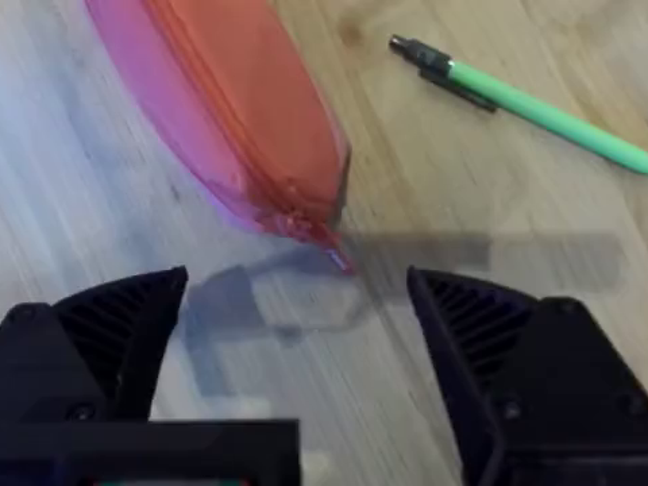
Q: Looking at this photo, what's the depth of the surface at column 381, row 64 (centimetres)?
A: The depth is 26.4 centimetres.
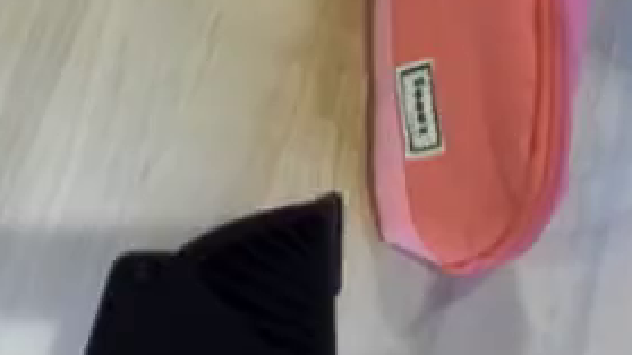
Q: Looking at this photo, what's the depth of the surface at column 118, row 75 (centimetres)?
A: The depth is 33.5 centimetres.
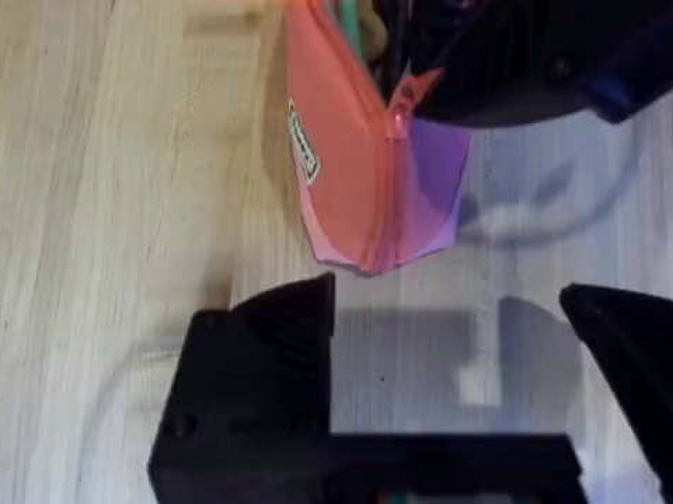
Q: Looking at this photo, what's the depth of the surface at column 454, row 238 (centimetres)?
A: The depth is 28.6 centimetres.
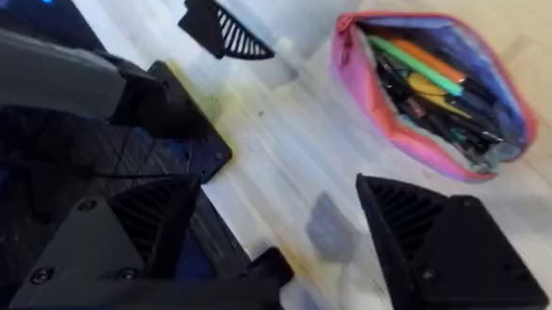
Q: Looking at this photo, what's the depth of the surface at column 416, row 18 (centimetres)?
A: The depth is 30.6 centimetres.
